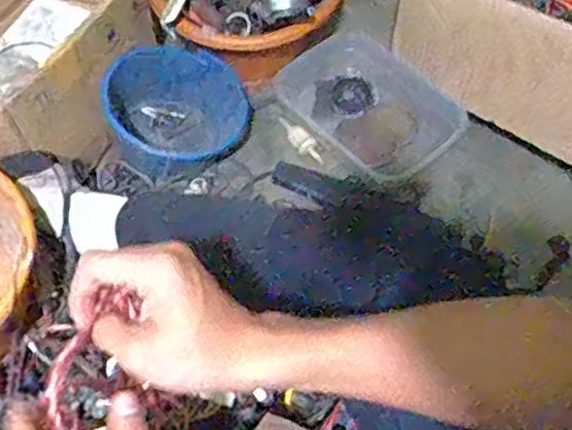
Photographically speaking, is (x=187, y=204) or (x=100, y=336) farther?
(x=187, y=204)

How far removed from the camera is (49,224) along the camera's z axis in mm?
776

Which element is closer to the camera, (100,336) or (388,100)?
(100,336)

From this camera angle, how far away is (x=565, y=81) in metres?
0.817

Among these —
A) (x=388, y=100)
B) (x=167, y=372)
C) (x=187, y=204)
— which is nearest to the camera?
(x=167, y=372)

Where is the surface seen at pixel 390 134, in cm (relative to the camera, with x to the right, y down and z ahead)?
(14.9, -11.7, 94.0)

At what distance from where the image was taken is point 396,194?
0.896 meters

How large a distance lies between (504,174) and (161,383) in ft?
2.173

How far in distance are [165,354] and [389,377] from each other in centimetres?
13.4

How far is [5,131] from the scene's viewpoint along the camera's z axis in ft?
2.383

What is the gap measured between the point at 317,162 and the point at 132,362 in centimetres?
56.7

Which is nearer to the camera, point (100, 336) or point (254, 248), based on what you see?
point (100, 336)

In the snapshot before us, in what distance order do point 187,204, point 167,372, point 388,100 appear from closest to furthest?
point 167,372 < point 187,204 < point 388,100

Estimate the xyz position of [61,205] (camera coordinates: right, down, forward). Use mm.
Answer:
(-264, -13, 776)

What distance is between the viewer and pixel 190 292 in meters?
0.387

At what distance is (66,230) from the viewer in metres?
0.779

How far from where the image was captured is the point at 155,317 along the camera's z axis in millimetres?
382

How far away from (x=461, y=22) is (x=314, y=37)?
0.633 feet

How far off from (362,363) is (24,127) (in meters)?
0.509

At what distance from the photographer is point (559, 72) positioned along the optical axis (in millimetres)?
814

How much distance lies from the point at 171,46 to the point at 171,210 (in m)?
0.220

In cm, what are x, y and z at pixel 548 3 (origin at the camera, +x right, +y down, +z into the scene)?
(39.5, -31.9, 97.0)

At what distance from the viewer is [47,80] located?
75.1 centimetres
